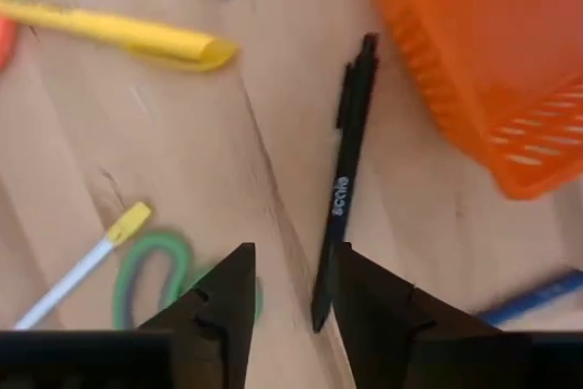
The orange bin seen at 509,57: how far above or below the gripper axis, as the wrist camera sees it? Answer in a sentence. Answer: The TCP, moving up or down in the tool frame to center on the orange bin seen at 509,57, needs to go 6.0 centimeters up.
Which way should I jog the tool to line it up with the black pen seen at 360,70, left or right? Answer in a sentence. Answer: From the hand's current position, the black pen seen at 360,70 is to the right.
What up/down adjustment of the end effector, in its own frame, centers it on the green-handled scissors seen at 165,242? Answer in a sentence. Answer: The gripper's vertical error to the green-handled scissors seen at 165,242, expressed in its own frame, is 2.8 centimeters down.
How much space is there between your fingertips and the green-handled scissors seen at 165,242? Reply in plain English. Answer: Straight-line range from the fingertips to the green-handled scissors seen at 165,242: 9.0 centimeters.
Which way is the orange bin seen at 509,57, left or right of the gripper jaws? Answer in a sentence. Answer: To line up with the orange bin seen at 509,57, the gripper must shift right.
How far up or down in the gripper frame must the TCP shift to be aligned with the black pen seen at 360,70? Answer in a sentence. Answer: Seen from the wrist camera, the black pen seen at 360,70 sits off the gripper axis vertically, at 5.4 centimeters up.
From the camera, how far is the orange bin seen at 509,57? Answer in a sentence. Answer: In this image, the depth of the orange bin seen at 509,57 is roughly 15.5 centimeters.
